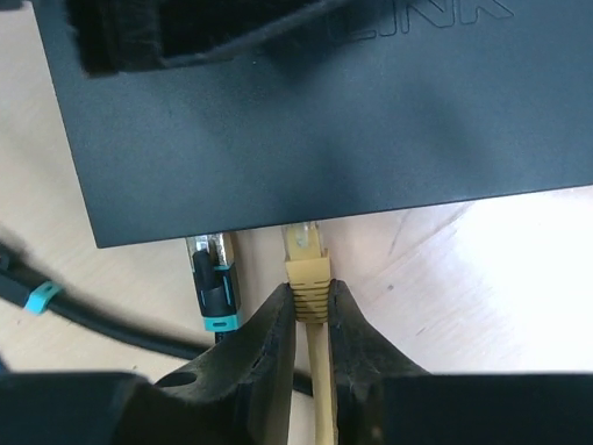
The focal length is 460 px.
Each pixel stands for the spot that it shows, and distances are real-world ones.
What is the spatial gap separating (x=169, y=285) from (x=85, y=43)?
0.348ft

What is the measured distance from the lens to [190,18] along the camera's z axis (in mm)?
74

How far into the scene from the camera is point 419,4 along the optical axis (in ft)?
0.361

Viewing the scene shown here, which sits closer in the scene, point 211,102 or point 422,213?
point 211,102

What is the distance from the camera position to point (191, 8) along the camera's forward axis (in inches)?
2.93

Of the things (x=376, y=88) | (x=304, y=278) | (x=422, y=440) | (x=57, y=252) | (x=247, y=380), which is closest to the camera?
(x=422, y=440)

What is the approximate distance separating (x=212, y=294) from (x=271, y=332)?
0.154 ft

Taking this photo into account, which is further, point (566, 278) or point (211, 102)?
point (566, 278)

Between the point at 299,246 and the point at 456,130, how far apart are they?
0.055 m

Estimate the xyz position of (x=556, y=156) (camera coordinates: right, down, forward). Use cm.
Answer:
(6.7, -1.7, 11.3)

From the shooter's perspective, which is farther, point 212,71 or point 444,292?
point 444,292

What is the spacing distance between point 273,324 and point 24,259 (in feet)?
0.338

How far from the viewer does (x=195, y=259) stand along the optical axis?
0.461 feet

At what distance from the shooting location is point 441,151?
0.119m

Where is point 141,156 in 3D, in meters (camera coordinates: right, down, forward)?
(-0.041, -0.018, 0.126)

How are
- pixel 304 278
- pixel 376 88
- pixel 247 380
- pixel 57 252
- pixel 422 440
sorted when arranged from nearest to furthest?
1. pixel 422 440
2. pixel 247 380
3. pixel 376 88
4. pixel 304 278
5. pixel 57 252

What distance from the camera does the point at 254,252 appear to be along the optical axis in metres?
0.153

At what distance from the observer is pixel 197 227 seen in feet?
0.422

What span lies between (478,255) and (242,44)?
0.104 meters

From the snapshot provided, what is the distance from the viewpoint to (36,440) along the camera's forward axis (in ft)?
0.106

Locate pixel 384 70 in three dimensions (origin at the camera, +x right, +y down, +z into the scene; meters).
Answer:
(0.022, -0.038, 0.115)

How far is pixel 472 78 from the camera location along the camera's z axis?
4.41 inches
